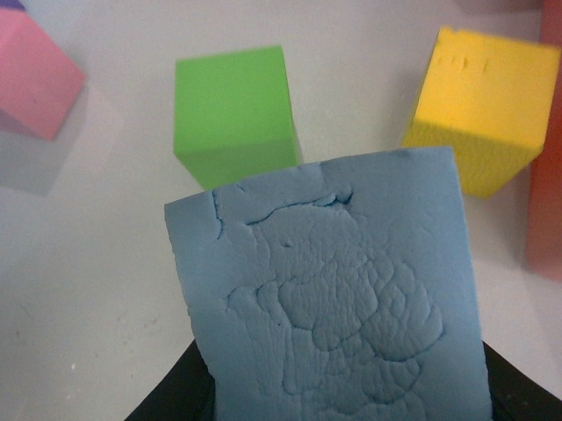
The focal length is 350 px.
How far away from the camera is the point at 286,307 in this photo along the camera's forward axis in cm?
6.9

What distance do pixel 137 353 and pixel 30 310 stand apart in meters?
0.082

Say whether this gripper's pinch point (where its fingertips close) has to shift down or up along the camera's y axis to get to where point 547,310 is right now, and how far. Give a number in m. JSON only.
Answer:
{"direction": "down", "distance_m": 0.032}

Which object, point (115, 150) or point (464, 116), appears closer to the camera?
point (464, 116)

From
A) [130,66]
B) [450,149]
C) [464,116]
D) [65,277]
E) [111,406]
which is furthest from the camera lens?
[130,66]

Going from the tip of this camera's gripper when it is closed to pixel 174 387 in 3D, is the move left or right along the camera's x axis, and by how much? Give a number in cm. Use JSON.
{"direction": "left", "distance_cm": 2.8}

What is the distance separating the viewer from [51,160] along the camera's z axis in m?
0.264

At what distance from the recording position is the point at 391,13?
270mm

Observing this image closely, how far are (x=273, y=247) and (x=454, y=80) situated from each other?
150 mm

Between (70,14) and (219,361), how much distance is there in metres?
0.366

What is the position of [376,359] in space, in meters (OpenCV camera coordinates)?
(0.018, 0.027, 0.065)

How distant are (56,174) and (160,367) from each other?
6.41 inches

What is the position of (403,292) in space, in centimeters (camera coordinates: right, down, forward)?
(2.3, 1.5, 6.7)

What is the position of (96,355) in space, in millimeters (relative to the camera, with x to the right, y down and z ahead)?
(-115, 88, 215)

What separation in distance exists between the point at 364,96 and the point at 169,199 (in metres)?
0.157

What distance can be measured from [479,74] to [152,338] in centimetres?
23.3

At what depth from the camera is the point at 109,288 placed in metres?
0.228

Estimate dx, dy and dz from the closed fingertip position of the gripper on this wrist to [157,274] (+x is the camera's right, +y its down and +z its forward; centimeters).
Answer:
(-8.9, 1.6, 12.7)

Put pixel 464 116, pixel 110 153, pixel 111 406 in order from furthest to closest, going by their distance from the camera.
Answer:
pixel 110 153 → pixel 111 406 → pixel 464 116

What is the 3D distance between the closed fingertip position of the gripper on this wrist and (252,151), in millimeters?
99

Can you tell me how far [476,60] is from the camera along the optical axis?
0.566ft

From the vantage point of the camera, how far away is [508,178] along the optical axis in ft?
0.603

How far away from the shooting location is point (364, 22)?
271 mm

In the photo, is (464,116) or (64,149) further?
(64,149)

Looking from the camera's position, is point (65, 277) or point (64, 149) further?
point (64, 149)

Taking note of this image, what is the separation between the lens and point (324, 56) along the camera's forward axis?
0.871 feet

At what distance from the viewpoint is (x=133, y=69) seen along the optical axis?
0.928 ft
